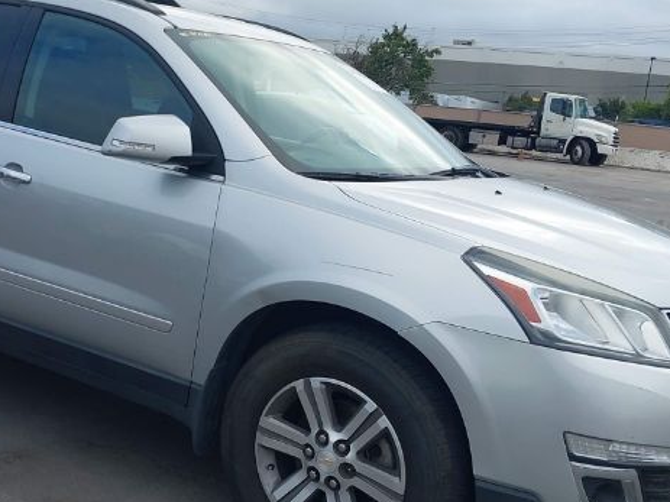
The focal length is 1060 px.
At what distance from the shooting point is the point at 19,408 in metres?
4.91

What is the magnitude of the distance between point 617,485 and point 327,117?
1.88m

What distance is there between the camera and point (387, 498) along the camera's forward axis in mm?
3319

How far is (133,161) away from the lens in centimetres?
391

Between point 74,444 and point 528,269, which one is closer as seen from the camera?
point 528,269

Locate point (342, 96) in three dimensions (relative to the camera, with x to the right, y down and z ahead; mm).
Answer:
(28, -669, 4619)

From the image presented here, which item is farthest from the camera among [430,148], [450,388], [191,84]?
[430,148]

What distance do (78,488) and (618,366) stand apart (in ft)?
7.02

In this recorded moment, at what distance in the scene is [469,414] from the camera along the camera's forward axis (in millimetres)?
3179

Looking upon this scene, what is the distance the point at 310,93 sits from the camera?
4.43 m

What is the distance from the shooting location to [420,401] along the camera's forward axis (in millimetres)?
3230

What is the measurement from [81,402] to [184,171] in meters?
1.79

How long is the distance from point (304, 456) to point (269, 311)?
0.50 metres

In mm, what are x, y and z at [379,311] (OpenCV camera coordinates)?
(137, 189, 3310)

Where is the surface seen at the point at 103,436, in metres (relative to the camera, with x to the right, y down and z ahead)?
(-1.04, 0.84, 4.70)

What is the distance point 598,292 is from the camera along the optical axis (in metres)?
3.27

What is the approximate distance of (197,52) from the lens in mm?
4088

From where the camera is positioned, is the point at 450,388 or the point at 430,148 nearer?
the point at 450,388

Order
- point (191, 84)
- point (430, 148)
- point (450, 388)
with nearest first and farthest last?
1. point (450, 388)
2. point (191, 84)
3. point (430, 148)

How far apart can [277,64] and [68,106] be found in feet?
2.95

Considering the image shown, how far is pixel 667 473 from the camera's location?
10.6 ft

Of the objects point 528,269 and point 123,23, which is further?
point 123,23

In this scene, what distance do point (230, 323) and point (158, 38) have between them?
1.21 metres
